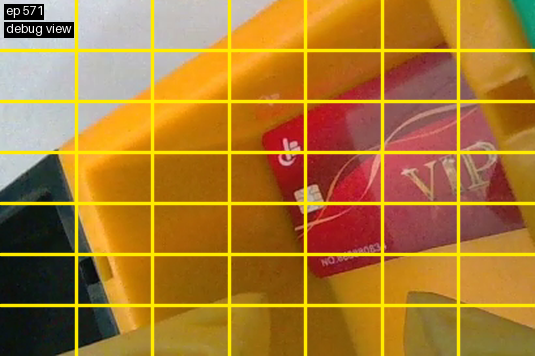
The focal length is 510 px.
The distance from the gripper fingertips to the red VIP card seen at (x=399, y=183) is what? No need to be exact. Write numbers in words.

Seven centimetres

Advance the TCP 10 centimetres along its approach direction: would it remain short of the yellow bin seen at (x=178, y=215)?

No

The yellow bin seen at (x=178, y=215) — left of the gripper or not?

Yes

